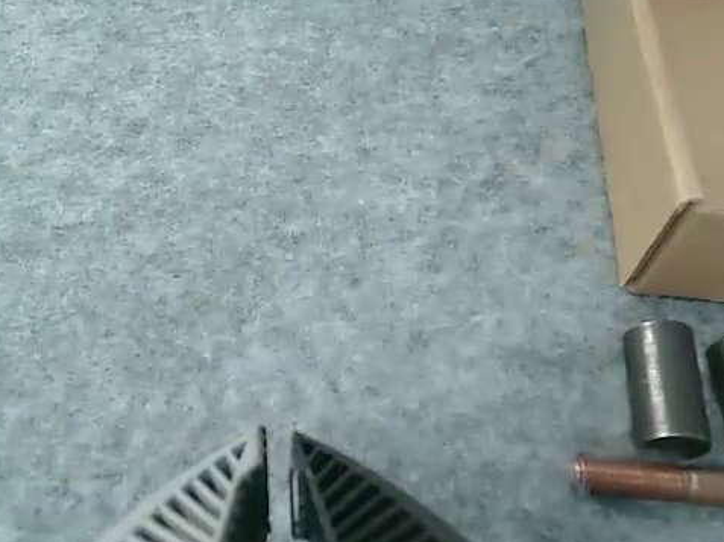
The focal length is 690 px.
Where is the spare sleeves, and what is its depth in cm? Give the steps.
Pixel: (665, 386)
Edges: (659, 321), (672, 453)
Span in the image = sqrt((672 - 659)^2 + (453 - 321)^2) = 133 px
Actual span: about 3.4 cm
Distance from the camera = focal length * actual span / span in the image = 690 * 3.4 / 133 = 17.6 cm
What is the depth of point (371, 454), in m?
0.178
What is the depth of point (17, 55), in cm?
25.2
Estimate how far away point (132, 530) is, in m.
0.099
